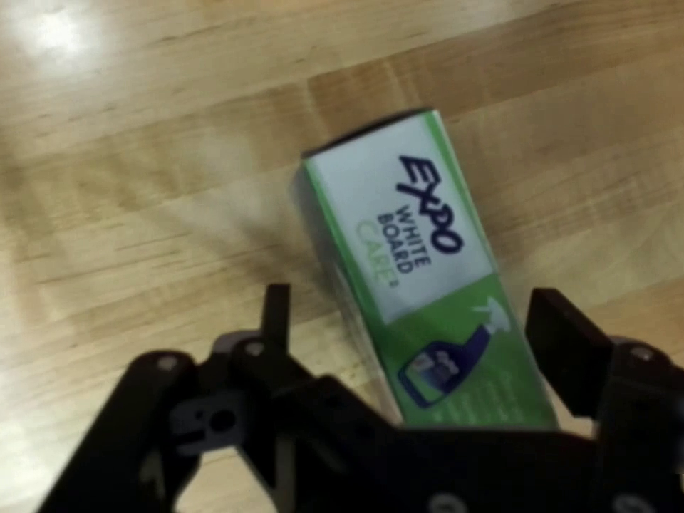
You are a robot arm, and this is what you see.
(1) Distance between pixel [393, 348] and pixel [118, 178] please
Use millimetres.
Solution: 111 millimetres
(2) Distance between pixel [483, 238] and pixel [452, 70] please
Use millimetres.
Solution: 86 millimetres
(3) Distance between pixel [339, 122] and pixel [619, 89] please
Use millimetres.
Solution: 103 millimetres
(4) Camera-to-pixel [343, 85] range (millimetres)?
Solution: 182 millimetres
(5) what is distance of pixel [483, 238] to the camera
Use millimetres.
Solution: 127 millimetres
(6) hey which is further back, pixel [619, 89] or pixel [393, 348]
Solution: pixel [619, 89]
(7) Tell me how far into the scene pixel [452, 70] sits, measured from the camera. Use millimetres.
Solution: 187 millimetres
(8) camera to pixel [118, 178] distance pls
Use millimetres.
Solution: 173 millimetres
